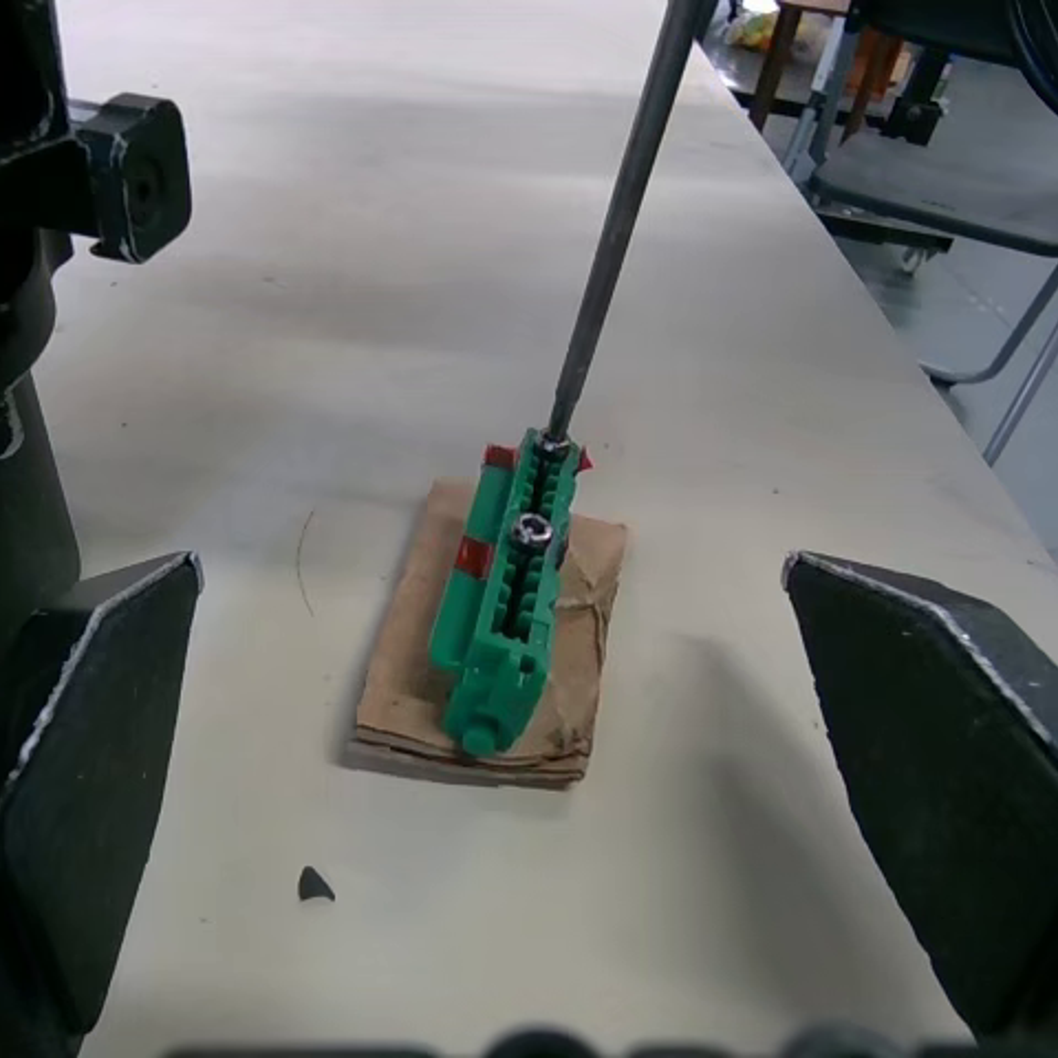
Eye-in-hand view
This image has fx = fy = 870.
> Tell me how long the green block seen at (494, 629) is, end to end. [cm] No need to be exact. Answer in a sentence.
The object referred to as the green block seen at (494, 629) is roughly 4 centimetres long.
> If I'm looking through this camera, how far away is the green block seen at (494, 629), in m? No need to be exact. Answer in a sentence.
The depth of the green block seen at (494, 629) is 0.09 metres.
